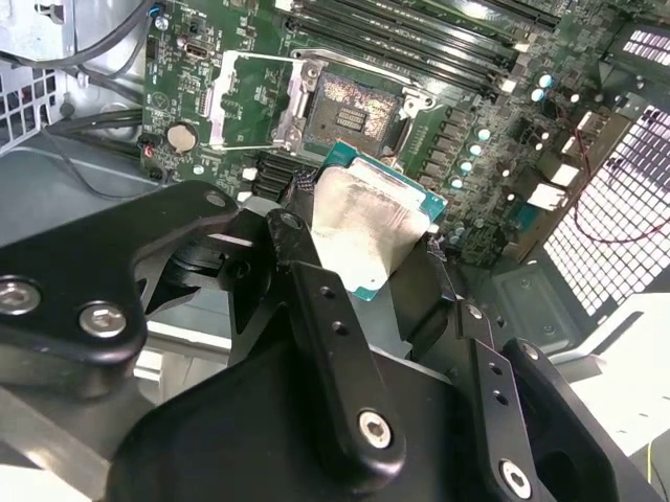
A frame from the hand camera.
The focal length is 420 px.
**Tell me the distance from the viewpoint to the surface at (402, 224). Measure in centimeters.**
The camera is 14.5 cm from the surface at (402, 224).

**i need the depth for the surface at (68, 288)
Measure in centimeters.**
That's 6.2 cm.

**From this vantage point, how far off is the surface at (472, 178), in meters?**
0.318 m from the camera.

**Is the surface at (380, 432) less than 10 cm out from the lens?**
Yep.

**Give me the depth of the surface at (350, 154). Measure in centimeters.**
Around 13.5 cm.

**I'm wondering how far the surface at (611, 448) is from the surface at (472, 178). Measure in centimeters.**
Around 25.6 cm, point to point.

